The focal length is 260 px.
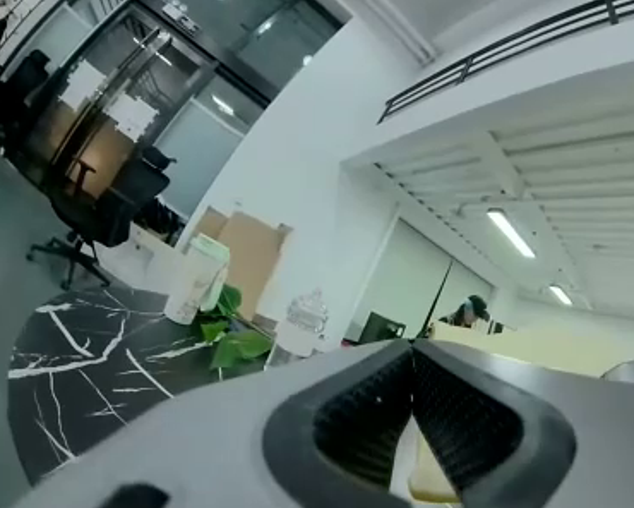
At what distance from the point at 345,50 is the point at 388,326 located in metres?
4.04

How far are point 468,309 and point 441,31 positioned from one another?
163.78 inches

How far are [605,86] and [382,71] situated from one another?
3.38m

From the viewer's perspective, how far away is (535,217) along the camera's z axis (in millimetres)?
2232

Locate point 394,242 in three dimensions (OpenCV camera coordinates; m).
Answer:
(1.171, -0.156, 3.846)

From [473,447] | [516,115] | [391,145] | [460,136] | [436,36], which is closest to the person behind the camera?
[473,447]

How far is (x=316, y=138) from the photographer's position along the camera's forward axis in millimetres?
3218

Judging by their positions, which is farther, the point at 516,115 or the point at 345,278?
the point at 345,278

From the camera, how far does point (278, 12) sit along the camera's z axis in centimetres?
301.9

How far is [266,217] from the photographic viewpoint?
3.18 metres

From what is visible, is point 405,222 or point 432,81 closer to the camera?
point 432,81

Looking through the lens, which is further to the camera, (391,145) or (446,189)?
(446,189)

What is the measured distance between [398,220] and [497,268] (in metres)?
2.69

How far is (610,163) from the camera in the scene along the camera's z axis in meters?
1.09

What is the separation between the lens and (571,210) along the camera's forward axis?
1.85m

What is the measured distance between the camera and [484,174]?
7.339 feet

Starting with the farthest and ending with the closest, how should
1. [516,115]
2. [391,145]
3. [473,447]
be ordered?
[391,145] → [516,115] → [473,447]

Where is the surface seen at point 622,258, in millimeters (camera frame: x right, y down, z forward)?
(3747, 240, 1802)

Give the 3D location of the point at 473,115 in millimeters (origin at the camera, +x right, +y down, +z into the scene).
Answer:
(1058, -982, 1424)

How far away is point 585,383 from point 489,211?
286.4cm

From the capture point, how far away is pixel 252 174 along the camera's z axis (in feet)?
10.10

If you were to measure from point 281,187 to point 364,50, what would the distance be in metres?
2.44

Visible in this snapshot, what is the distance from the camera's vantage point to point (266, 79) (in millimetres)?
3145
